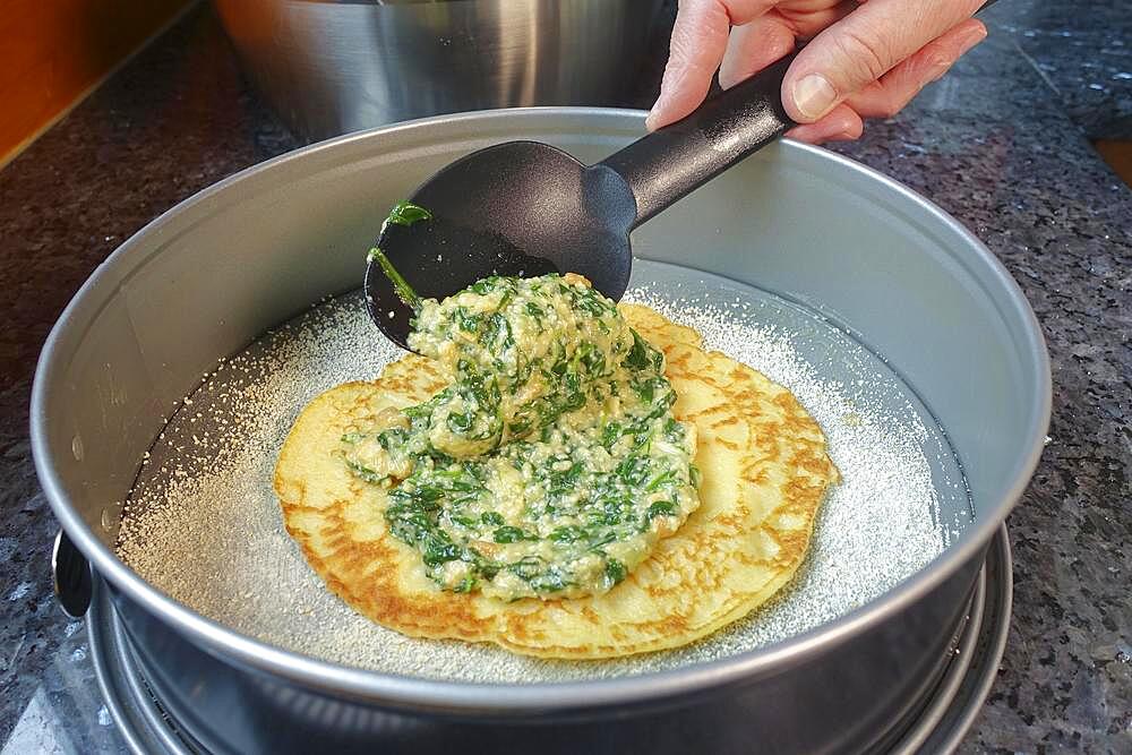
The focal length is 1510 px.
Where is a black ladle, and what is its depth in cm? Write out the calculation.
Pixel: (563, 204)
Edges: (366, 285), (783, 112)
Apparent span = sqrt((783 - 366)^2 + (285 - 112)^2) = 451 px
Real span ≈ 13.7 cm
Depth = focal length * real span / apparent span = 1510 * 13.7 / 451 = 45.9 cm
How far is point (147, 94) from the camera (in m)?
0.608
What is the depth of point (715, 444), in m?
0.444
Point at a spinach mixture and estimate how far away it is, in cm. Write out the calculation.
Pixel: (532, 444)
Edges: (525, 597), (539, 277)
Apparent span = sqrt((539 - 525)^2 + (597 - 277)^2) = 320 px
Real span ≈ 8.9 cm
Depth = focal length * real span / apparent span = 1510 * 8.9 / 320 = 42.0 cm
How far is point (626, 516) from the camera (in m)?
0.406
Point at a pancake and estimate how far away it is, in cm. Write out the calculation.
Pixel: (654, 594)
Edges: (288, 531), (822, 495)
Apparent span = sqrt((822 - 288)^2 + (531 - 495)^2) = 535 px
Real span ≈ 14.7 cm
Depth = focal length * real span / apparent span = 1510 * 14.7 / 535 = 41.5 cm
